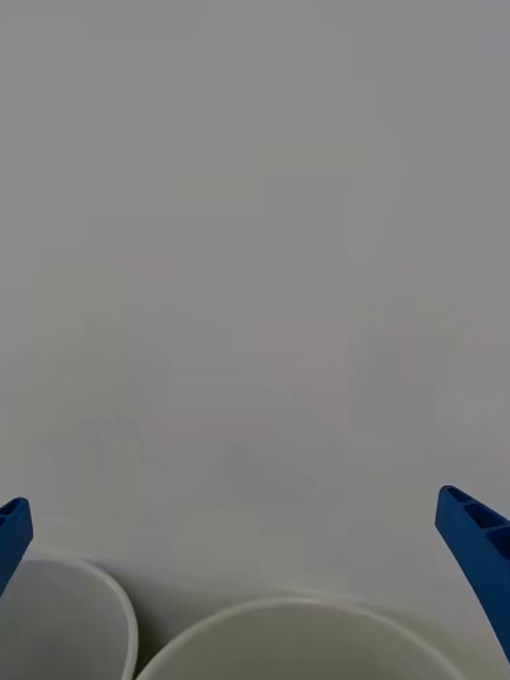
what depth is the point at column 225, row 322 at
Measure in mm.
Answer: Somewhere near 338 mm.
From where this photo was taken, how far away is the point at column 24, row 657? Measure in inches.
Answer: I'd say 15.9 in.
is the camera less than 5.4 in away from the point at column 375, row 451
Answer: No.
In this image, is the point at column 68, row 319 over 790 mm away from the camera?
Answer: No.
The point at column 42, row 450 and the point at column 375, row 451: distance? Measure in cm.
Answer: Best guess: 23.9 cm.
